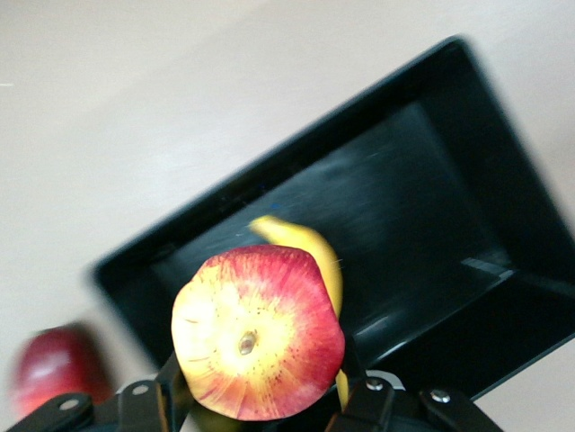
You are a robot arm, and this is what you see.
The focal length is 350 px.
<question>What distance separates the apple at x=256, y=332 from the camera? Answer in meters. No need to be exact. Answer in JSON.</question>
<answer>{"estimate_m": 0.12}</answer>
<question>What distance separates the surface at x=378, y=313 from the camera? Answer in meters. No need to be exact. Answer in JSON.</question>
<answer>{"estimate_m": 0.35}</answer>
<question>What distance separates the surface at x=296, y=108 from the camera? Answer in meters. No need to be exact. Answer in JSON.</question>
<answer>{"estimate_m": 0.34}</answer>
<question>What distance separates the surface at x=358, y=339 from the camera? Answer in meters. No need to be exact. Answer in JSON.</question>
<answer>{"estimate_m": 0.36}</answer>
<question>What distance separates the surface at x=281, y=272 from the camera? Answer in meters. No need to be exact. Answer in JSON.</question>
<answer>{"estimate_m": 0.13}</answer>
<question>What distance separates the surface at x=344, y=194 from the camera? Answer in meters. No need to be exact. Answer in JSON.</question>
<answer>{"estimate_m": 0.34}</answer>
